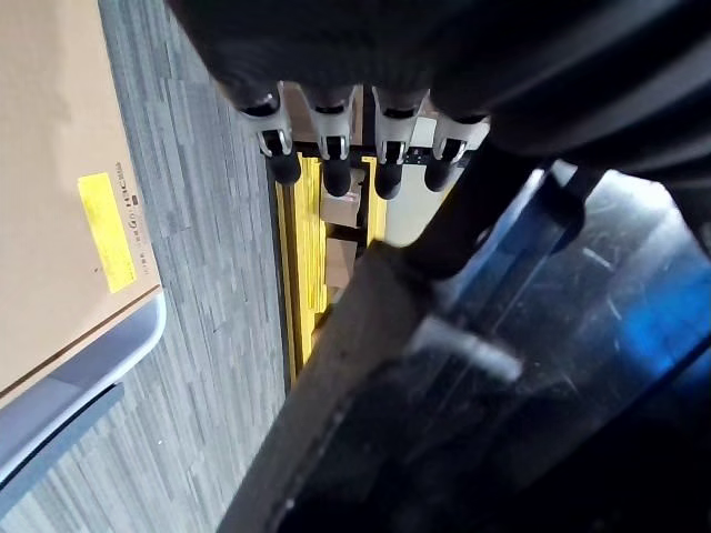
Relative to the camera, is the surface at <38, 421> farther off than the surface at <64, 474>? Return a boolean.
False

Please tell me the depth of the surface at <276, 83> as seen from the camera. In cm, please. Roughly is fine. Say it as you would aloud.
Ten centimetres

How far into the scene is the surface at <243, 150>, counting from the camera? In cm, please. Roughly is fine. Say it as you would aloud.
One hundred thirty-five centimetres

Compare the depth of the surface at <122, 60> and the surface at <607, 168>; which is closer to the camera?
The surface at <607, 168>

How far away from the viewer does the surface at <144, 112> sit? In cm, please. Roughly is fine. Say it as you would aloud.
Eighty-six centimetres

Roughly how far is the surface at <38, 421> from the surface at <122, 60> in the actual scene? In cm, please. Roughly is fine. Say it as you would aloud.
Eighty-five centimetres

